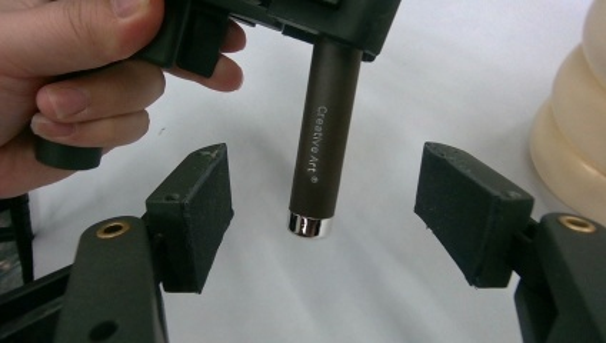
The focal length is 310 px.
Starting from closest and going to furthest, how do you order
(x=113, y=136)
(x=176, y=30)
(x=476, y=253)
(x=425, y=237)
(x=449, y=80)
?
(x=476, y=253)
(x=176, y=30)
(x=113, y=136)
(x=425, y=237)
(x=449, y=80)

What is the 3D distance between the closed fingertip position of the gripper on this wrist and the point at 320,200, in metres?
0.006

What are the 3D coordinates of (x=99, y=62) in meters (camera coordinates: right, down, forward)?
(-0.071, -0.038, 0.108)

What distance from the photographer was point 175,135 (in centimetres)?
27.7

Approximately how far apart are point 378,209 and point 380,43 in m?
0.109

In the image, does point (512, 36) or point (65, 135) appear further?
point (512, 36)

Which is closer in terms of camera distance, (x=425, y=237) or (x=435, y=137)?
(x=425, y=237)

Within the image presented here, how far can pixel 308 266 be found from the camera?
181 millimetres

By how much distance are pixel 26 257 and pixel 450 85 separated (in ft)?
1.152

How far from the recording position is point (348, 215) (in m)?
0.193

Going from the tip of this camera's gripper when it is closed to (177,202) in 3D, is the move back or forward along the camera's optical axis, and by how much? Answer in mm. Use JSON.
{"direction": "back", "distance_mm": 43}

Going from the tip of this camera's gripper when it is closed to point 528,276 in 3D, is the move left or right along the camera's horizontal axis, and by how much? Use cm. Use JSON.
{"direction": "right", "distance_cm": 4.1}

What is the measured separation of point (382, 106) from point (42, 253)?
285 mm

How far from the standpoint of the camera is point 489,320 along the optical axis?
0.144 metres

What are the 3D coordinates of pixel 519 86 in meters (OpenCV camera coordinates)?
(0.151, -0.059, 0.215)

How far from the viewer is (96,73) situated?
0.400 feet

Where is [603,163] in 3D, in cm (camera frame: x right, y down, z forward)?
(12.3, -0.3, 12.6)

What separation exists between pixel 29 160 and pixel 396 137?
7.92 inches

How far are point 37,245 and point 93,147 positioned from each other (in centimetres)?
17.3

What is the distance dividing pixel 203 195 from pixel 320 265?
116 mm

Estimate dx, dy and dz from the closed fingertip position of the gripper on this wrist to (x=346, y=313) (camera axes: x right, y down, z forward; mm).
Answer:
(14, 68, 49)

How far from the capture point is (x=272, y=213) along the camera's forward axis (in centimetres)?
20.7

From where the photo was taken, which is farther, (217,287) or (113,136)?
(217,287)

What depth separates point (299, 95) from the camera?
0.265 m

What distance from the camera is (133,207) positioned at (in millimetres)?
240

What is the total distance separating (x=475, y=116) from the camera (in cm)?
21.0

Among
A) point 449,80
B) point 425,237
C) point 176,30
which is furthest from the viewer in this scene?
point 449,80
